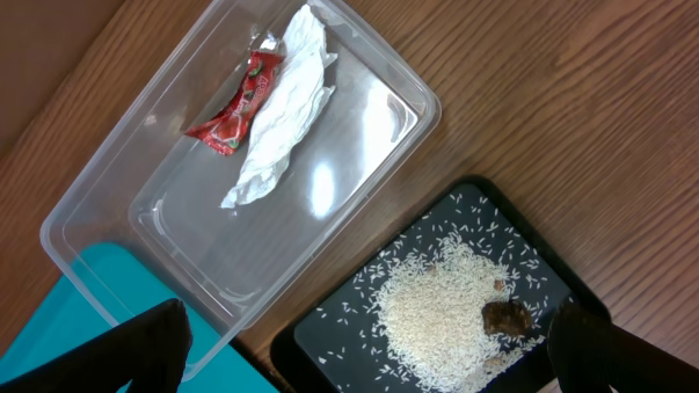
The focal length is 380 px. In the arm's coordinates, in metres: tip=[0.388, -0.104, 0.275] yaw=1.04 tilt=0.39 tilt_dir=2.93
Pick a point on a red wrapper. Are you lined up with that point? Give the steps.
Red wrapper: at (223, 132)
Going straight down, the gripper lands at: (405, 199)
Gap right in the image ≈ -0.181 m
Gap up in the image ≈ 0.067 m
Image right, in the arm's axes = (cos(yaw), sin(yaw)) = (cos(1.04), sin(1.04)) = (0.506, 0.862)
Image up, in the arm's axes = (-sin(yaw), cos(yaw)) = (-0.862, 0.506)
Move = gap right × image right + gap up × image up = -0.181 × (0.506, 0.862) + 0.067 × (-0.862, 0.506) = (-0.149, -0.122) m
Target = tip + move = (0.388, -0.104) + (-0.149, -0.122) = (0.239, -0.226) m
Distance to move = √((-0.149)² + (-0.122)²) = 0.193 m
Lined up (within 0.02 m)? 0.193 ≥ 0.02, so no
